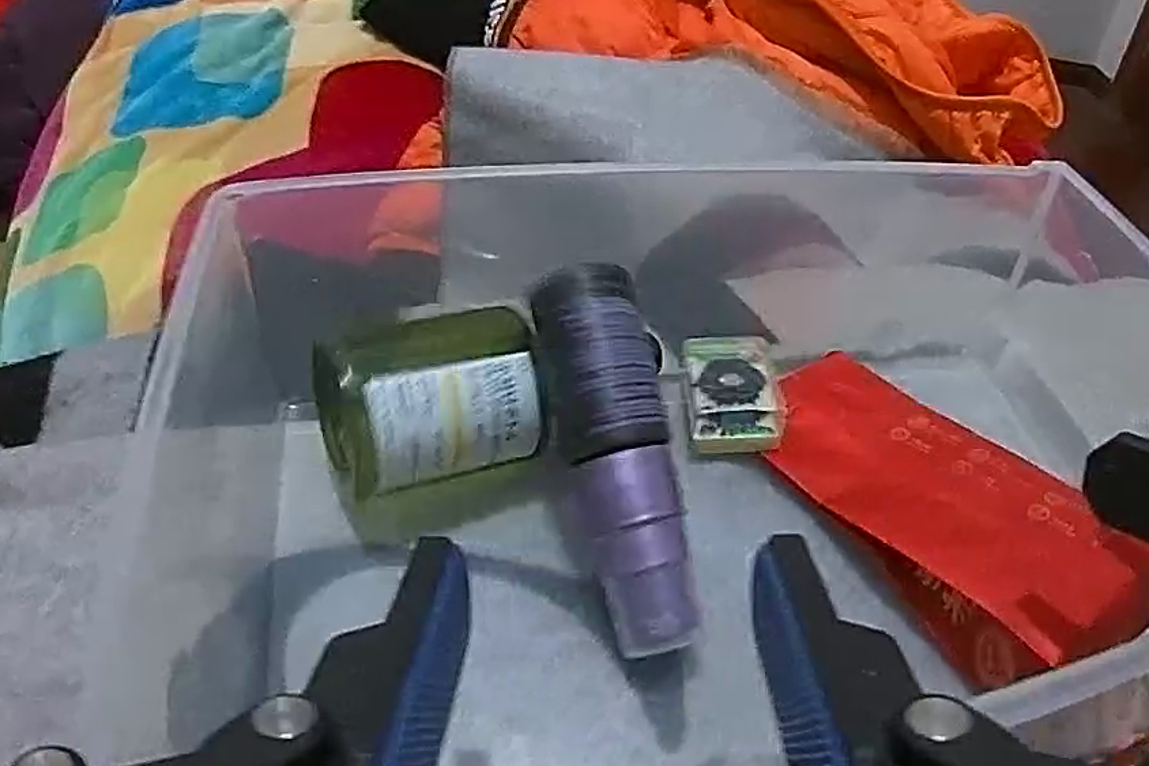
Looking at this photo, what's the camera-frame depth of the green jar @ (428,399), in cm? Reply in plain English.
The distance from the camera to the green jar @ (428,399) is 19.0 centimetres.
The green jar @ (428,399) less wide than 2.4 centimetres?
No
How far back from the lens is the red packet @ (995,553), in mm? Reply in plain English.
The red packet @ (995,553) lies at roughly 189 millimetres from the camera.
